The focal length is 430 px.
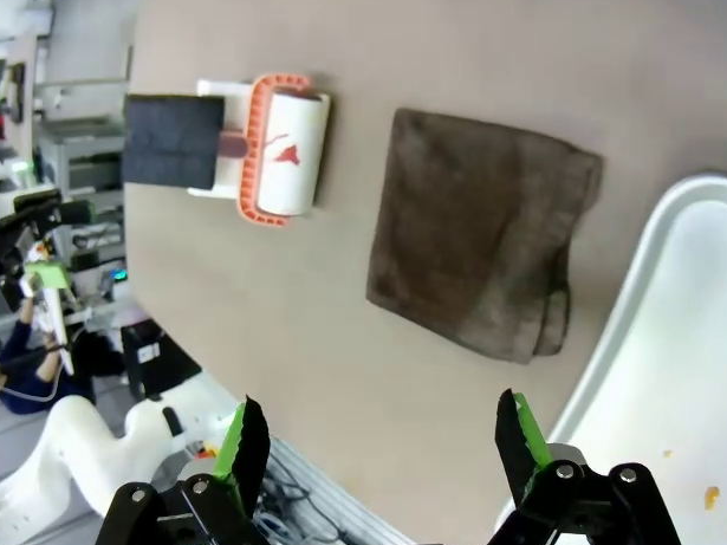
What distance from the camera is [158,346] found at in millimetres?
1943

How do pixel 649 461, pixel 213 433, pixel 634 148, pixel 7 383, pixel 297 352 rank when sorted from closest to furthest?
pixel 634 148 → pixel 649 461 → pixel 297 352 → pixel 213 433 → pixel 7 383

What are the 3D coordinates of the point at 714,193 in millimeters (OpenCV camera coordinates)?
(208, -48, 193)

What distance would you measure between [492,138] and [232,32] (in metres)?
0.34

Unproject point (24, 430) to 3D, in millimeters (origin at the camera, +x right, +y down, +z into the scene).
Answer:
(-2865, 1322, 2660)

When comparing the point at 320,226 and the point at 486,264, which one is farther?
the point at 320,226

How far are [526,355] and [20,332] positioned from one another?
298.6 cm

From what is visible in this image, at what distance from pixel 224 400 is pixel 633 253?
735 millimetres

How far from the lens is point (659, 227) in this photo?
21.3cm

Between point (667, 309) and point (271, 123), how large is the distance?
13.06 inches

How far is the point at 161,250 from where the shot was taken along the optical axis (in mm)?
646

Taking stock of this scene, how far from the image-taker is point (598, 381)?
26.4cm

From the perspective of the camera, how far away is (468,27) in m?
0.28

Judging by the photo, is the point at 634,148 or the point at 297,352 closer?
the point at 634,148

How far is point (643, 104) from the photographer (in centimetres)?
21.9

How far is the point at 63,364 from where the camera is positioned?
194.5 centimetres

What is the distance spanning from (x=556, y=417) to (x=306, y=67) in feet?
1.24

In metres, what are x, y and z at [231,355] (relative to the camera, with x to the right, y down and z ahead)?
(-0.184, 0.115, 0.576)

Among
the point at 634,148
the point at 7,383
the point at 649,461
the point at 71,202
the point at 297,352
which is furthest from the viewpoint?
the point at 7,383

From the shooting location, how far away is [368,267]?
1.226 feet

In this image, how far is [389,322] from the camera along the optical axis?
388 millimetres

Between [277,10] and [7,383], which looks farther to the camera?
[7,383]

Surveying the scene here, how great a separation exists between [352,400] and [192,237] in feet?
1.05
